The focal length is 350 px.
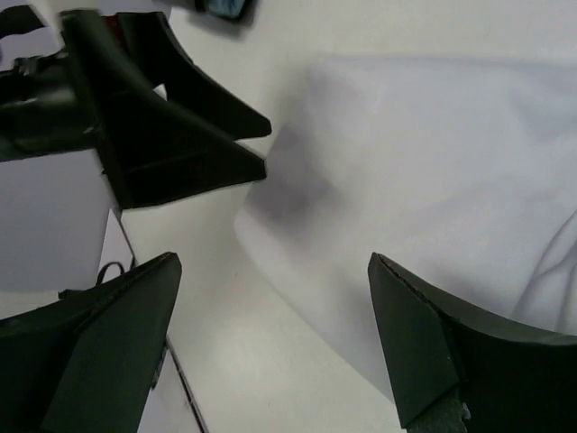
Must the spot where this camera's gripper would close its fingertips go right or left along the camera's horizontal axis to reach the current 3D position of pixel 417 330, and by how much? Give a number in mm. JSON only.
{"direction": "right", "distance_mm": 41}

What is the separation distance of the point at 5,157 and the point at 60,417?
233mm

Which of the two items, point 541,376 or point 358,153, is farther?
point 358,153

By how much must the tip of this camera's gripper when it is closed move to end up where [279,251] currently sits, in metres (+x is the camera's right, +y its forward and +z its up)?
(-0.004, 0.217, -0.014)

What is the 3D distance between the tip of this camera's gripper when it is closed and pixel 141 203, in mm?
97

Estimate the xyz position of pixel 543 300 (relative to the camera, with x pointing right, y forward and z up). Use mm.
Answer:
(140, 191, -43)

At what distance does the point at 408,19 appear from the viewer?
264 millimetres

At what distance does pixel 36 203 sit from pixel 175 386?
19.78 inches

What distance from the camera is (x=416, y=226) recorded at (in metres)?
0.250

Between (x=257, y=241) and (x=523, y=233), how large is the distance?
0.852ft

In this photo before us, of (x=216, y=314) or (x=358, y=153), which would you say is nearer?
(x=358, y=153)

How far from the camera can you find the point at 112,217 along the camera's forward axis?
815mm

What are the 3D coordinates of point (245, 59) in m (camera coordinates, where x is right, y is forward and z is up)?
(-0.053, 0.435, 0.200)

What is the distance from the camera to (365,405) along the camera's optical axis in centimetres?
27.4

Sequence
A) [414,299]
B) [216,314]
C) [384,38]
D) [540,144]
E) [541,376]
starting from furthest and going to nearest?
[216,314] > [384,38] > [540,144] > [414,299] > [541,376]

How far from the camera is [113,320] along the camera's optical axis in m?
0.093

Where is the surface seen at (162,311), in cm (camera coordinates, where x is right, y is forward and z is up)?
(-4.6, 12.9, -3.3)

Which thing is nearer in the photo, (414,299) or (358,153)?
(414,299)

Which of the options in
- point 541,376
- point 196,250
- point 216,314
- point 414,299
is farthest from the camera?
point 196,250

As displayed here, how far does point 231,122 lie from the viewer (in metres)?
0.292

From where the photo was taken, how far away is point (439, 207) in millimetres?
239

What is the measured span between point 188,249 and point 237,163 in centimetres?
34.5

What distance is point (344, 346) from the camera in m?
0.294

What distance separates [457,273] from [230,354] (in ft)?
0.969

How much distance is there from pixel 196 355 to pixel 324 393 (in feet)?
0.807

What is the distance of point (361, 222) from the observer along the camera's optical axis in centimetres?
28.8

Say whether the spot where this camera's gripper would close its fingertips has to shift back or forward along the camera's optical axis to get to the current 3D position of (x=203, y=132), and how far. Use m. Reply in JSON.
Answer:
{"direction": "forward", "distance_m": 0.050}
